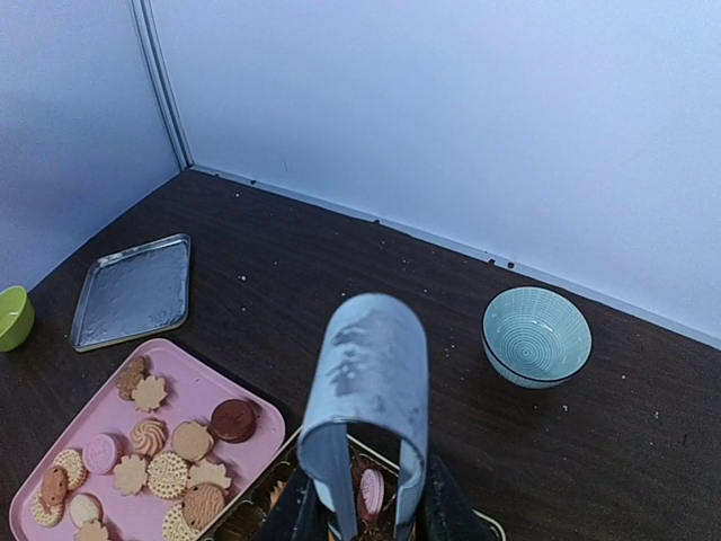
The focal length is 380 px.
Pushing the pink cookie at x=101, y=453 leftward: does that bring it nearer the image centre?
no

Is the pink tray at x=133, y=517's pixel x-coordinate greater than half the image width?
no

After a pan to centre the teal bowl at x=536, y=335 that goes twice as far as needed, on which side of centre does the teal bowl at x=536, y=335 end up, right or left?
left

